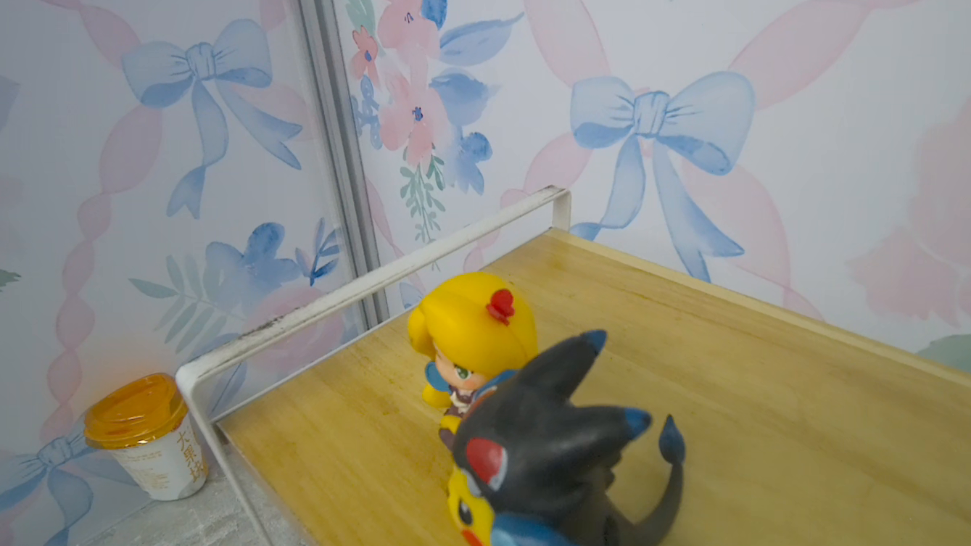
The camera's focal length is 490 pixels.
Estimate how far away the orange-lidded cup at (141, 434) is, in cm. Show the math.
Actual size ~ 12.4 cm
Edges: (119, 389), (174, 498)
Apparent size = sqrt((174 - 119)**2 + (498 - 389)**2) = 122 px
Distance from the camera = focal length * actual size / apparent size = 490 * 12.4 / 122 = 49.8 cm
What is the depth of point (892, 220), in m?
0.293
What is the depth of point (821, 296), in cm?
33.5
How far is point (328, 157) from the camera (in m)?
0.610
